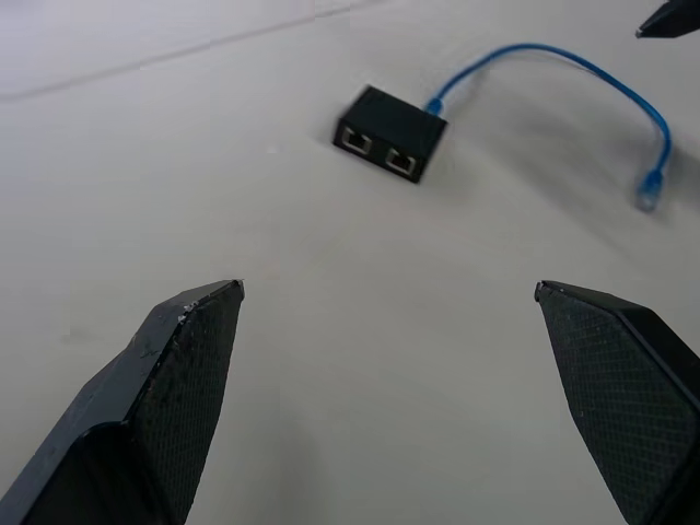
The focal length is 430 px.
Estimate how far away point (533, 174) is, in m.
0.263
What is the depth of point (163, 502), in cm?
6.3
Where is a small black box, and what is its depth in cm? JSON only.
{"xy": [383, 130], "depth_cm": 23.0}
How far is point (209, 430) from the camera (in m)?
0.078
